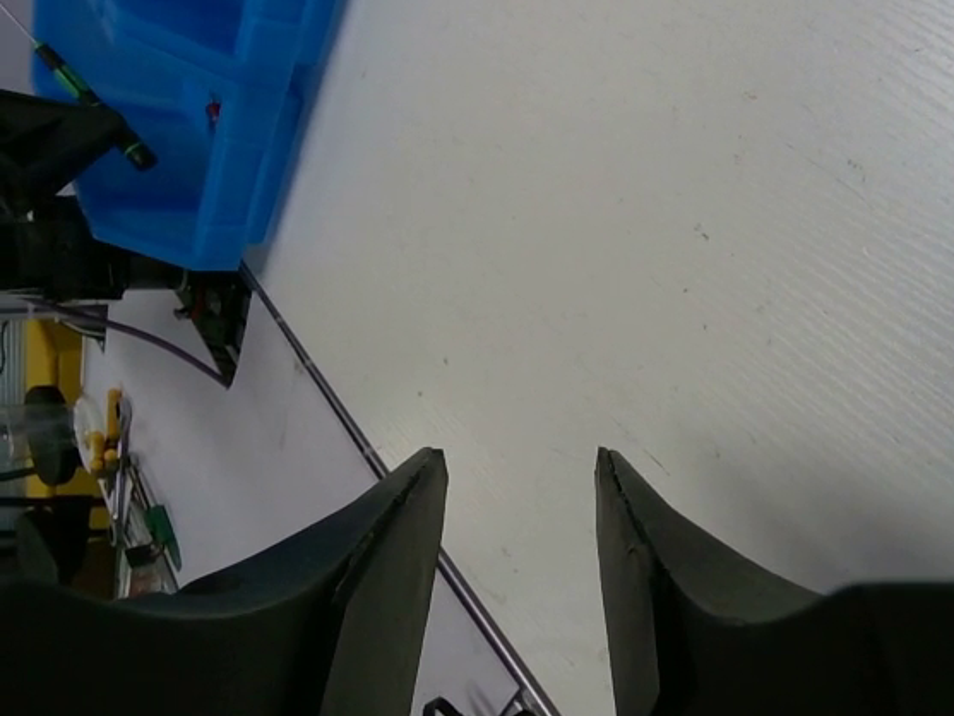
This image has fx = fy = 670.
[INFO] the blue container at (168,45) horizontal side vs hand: left
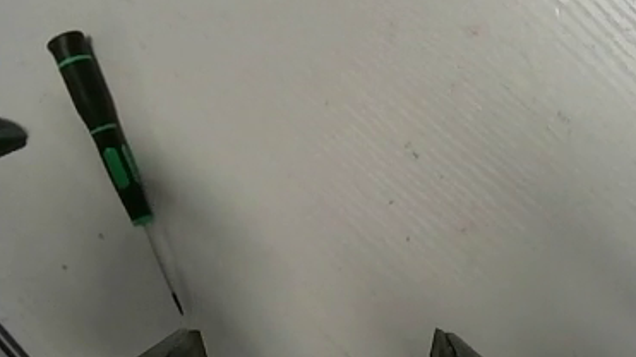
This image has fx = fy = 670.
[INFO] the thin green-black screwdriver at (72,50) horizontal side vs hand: left
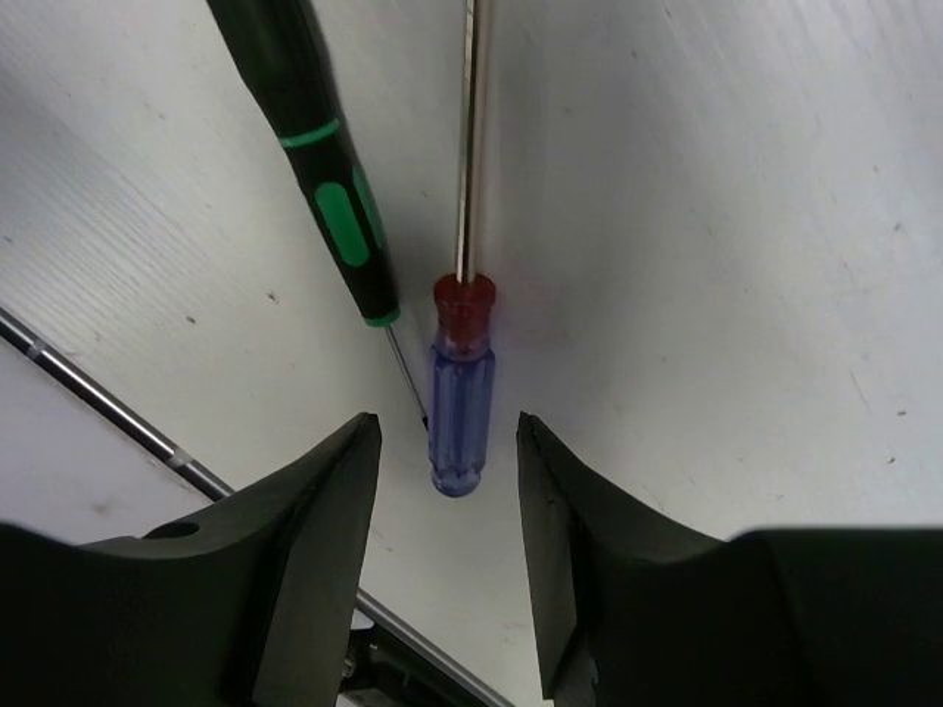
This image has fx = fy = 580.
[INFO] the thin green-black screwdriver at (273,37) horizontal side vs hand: left
